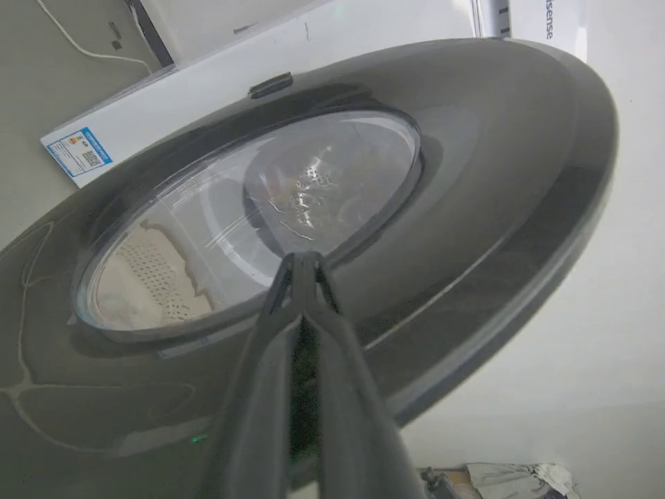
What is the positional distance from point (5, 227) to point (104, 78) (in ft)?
1.394

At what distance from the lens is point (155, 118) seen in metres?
0.510

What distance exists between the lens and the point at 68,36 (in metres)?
0.645

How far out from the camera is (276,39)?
429 millimetres

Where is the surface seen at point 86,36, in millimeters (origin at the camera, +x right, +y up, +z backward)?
(-552, 480, -687)

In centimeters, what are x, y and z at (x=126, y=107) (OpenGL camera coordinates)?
(-32.9, 22.7, -50.7)

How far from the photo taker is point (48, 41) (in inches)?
23.71

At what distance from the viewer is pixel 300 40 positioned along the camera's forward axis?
1.400ft

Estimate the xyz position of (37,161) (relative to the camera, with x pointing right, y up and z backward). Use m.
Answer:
(-0.533, 0.158, -0.558)

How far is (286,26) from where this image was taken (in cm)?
41.9

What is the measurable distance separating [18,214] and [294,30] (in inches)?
21.20

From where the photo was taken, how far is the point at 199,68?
46.2cm

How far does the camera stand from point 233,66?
1.492 feet

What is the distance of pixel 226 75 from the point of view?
46.1 cm
